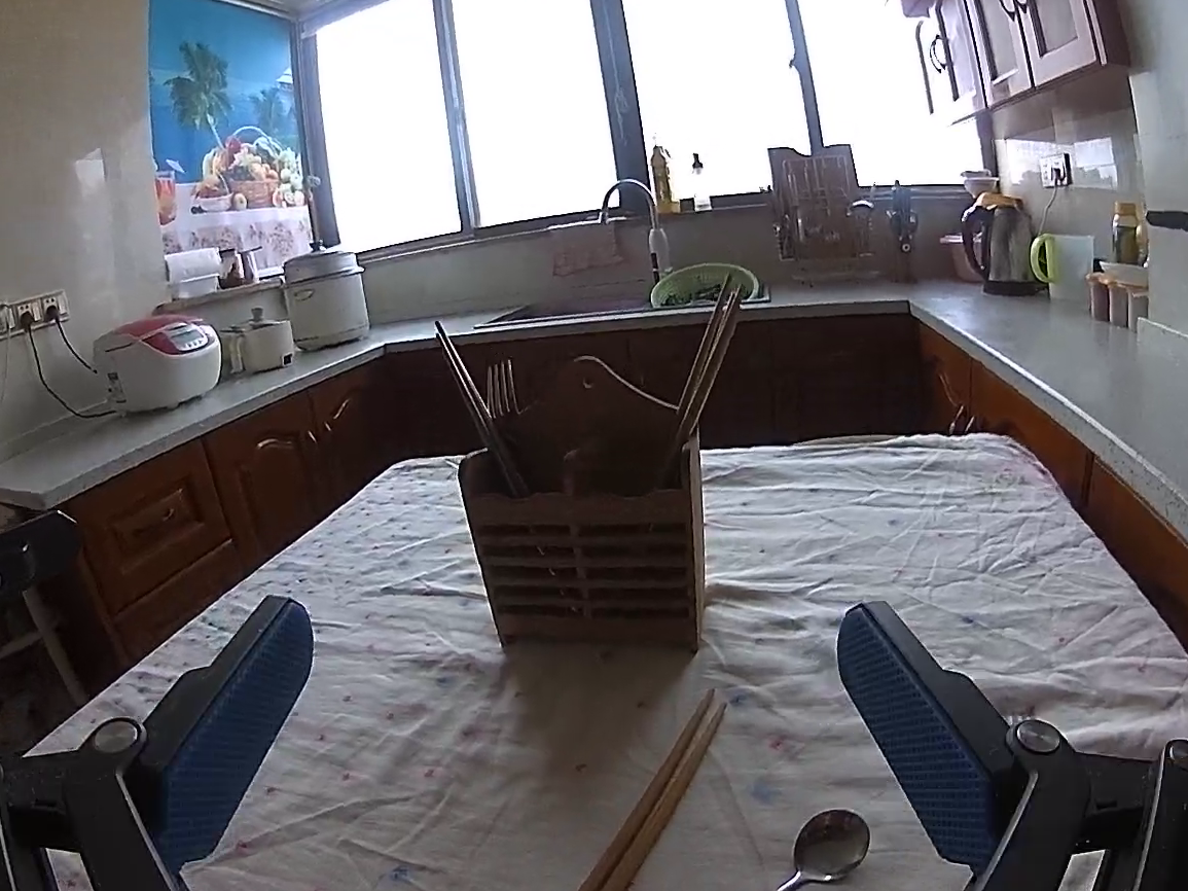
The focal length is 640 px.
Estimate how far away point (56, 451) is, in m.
1.036
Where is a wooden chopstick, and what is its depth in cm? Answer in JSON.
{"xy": [691, 758], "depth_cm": 29.6}
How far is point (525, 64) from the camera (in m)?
2.146
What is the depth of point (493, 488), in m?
0.413
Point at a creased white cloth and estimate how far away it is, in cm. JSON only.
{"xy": [440, 786], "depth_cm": 29.7}
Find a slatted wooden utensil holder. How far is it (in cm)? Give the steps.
Position in the image: (595, 568)
Edges: (478, 558), (702, 543)
Size in the image = sqrt((702 - 478)^2 + (558 - 543)^2) = 225 px
Actual size ≈ 14.6 cm
Distance from the camera = focal length * actual size / size in the image = 640 * 14.6 / 225 = 41.5 cm
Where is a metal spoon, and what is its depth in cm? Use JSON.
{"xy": [828, 852], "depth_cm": 21.1}
